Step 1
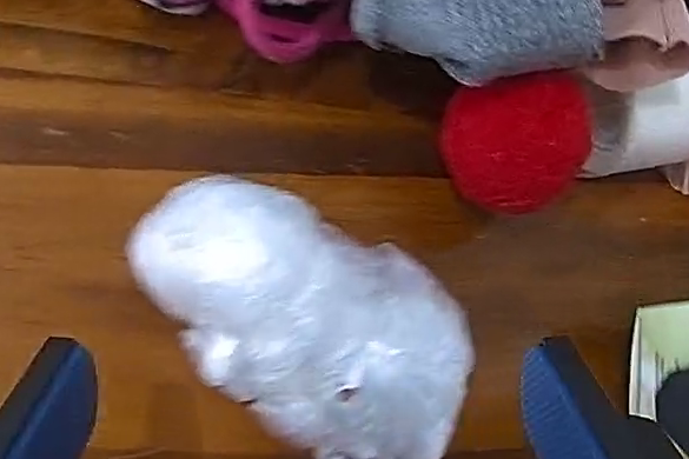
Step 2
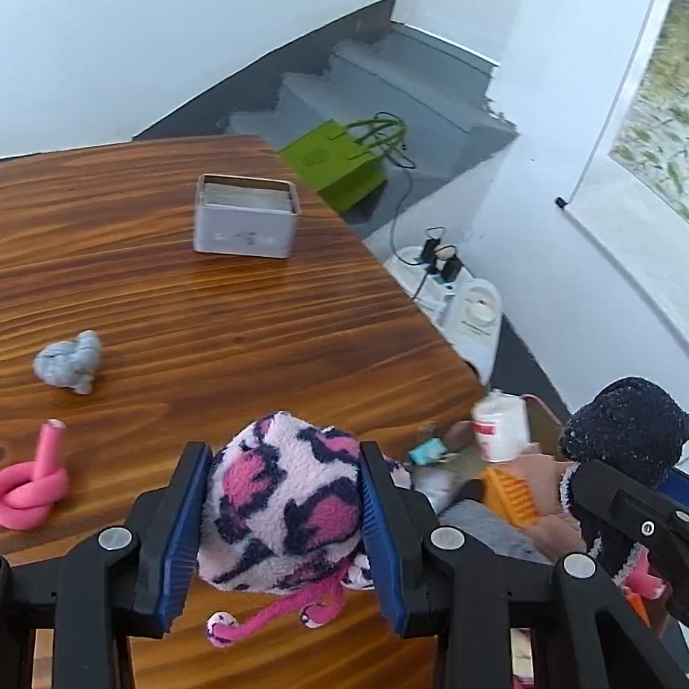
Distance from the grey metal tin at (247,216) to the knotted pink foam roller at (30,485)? 32.9 centimetres
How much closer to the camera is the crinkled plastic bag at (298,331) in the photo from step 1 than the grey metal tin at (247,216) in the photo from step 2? 32.0 centimetres
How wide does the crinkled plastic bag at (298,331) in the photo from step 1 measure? 4.7 centimetres
